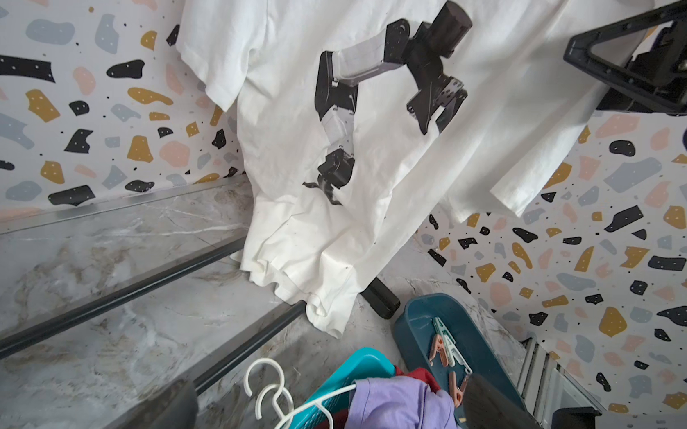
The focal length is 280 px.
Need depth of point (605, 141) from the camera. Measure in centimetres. About 55.7 cm.
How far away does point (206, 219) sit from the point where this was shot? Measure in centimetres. About 53.0 cm.
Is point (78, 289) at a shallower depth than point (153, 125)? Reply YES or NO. YES.
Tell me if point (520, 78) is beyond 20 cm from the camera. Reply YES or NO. YES.
